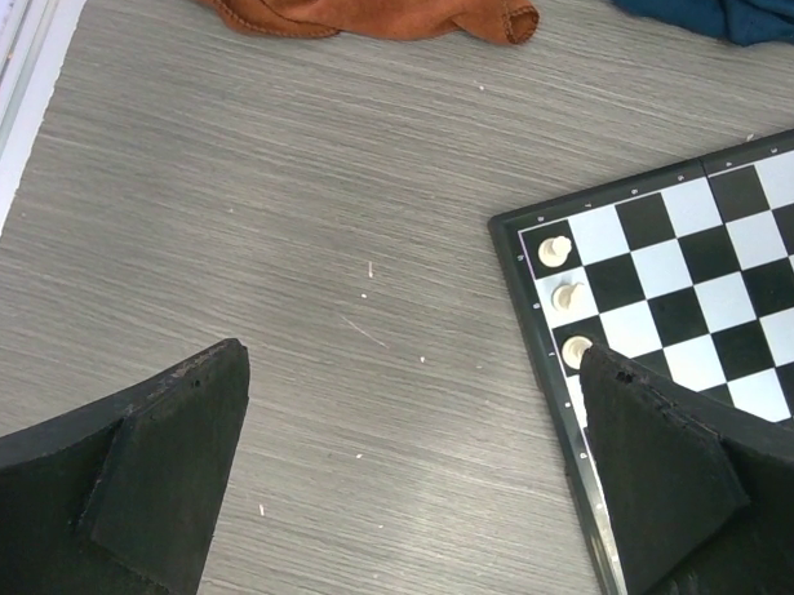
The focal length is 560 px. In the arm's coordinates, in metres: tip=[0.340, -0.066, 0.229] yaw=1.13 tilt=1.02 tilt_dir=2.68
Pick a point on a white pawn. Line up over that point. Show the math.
White pawn: pixel (557, 247)
Going straight down, the gripper lands at: (406, 365)
Gap right in the picture ≈ 0.088 m
Gap up in the picture ≈ 0.068 m
Picture right, in the arm's axes = (cos(yaw), sin(yaw)) = (cos(1.13), sin(1.13)) = (0.427, 0.904)
Picture up, in the arm's axes = (-sin(yaw), cos(yaw)) = (-0.904, 0.427)
Move = gap right · picture right + gap up · picture up = 0.088 · (0.427, 0.904) + 0.068 · (-0.904, 0.427) = (-0.024, 0.109) m
Target = tip + move = (0.340, -0.066) + (-0.024, 0.109) = (0.316, 0.043) m
Distance to move = √((-0.024)² + 0.109²) = 0.112 m
Lined up before moving (within 0.02 m)? 0.112 ≥ 0.02, so no
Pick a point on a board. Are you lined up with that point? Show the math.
Board: pixel (731, 294)
Going straight down, the gripper lands at: (406, 365)
Gap right in the picture ≈ 0.203 m
Gap up in the picture ≈ 0.043 m
Picture right, in the arm's axes = (cos(yaw), sin(yaw)) = (cos(1.13), sin(1.13)) = (0.427, 0.904)
Picture up, in the arm's axes = (-sin(yaw), cos(yaw)) = (-0.904, 0.427)
Move = gap right · picture right + gap up · picture up = 0.203 · (0.427, 0.904) + 0.043 · (-0.904, 0.427) = (0.048, 0.202) m
Target = tip + move = (0.340, -0.066) + (0.048, 0.202) = (0.388, 0.136) m
Distance to move = √(0.048² + 0.202²) = 0.208 m
Lined up (within 0.02 m)? 0.208 ≥ 0.02, so no
